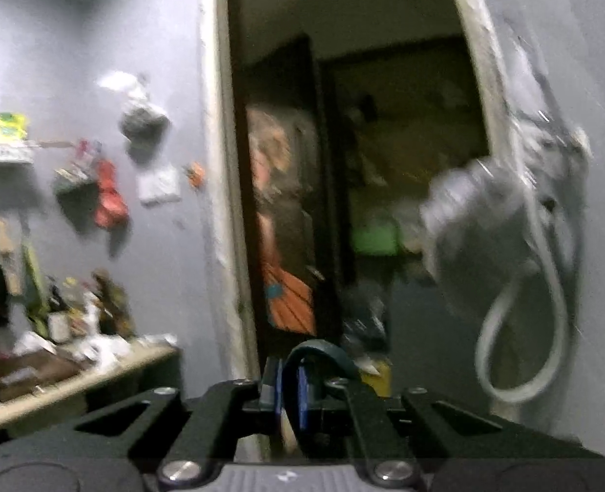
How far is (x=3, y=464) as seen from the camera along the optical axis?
3.9cm

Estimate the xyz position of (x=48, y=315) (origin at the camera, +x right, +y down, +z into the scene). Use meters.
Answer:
(-0.955, 0.240, 1.099)

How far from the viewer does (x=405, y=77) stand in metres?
1.906

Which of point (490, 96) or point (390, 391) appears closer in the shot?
point (490, 96)

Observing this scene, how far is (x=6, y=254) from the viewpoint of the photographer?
39.30 inches

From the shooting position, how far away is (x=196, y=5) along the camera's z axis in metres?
0.957

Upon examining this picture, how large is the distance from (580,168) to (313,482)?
0.656 meters

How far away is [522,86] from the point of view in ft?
1.752

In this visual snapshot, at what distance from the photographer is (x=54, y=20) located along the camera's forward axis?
1.114 m

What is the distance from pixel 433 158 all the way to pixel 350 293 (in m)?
0.880

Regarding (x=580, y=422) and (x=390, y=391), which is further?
(x=390, y=391)

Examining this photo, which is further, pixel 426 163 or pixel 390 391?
pixel 426 163

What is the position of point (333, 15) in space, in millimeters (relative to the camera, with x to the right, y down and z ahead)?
(178, -1248, 1663)

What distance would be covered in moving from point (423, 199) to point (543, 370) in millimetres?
1442

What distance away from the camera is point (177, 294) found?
1067 mm

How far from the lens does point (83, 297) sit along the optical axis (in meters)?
1.193

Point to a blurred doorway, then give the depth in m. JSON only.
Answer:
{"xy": [347, 183], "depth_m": 2.105}
